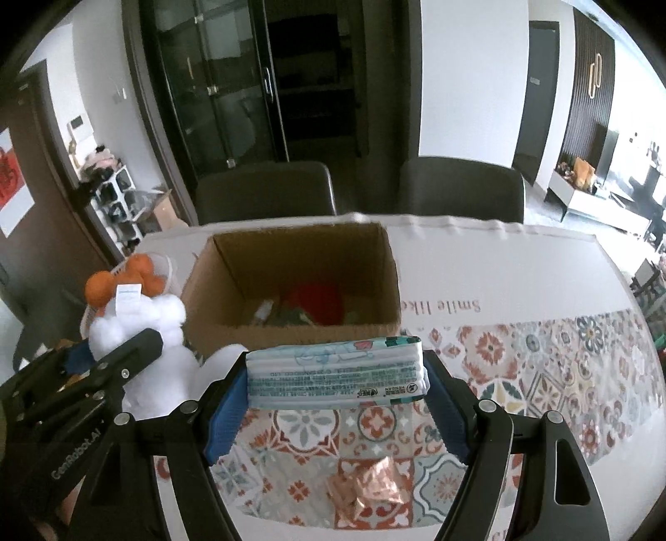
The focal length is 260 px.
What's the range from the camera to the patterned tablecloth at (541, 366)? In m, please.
about 0.303 meters
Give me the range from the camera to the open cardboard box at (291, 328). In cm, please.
about 21.7 centimeters
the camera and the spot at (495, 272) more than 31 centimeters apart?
yes
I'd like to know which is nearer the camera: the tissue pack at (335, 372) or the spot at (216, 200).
the tissue pack at (335, 372)
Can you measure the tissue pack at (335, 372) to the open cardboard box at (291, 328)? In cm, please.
about 13.1 centimeters
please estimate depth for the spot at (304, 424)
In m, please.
about 0.298 meters
